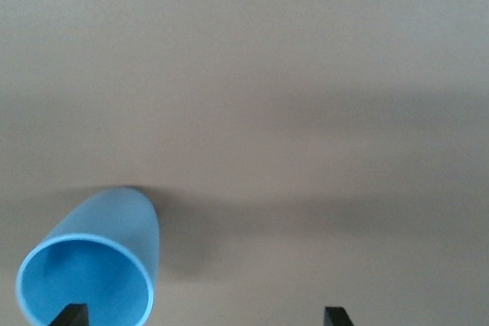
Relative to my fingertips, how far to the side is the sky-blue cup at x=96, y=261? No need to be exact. 10 centimetres to the left.
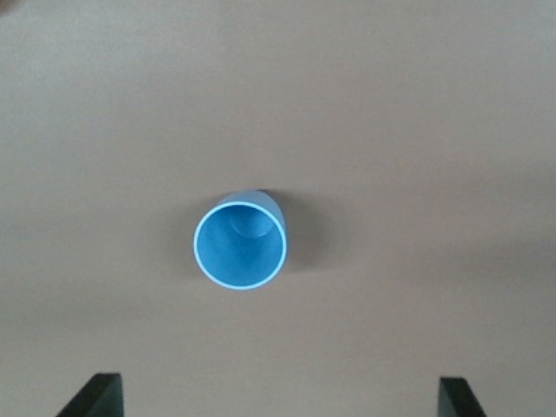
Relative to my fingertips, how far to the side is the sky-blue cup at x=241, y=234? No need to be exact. 7 centimetres to the left.
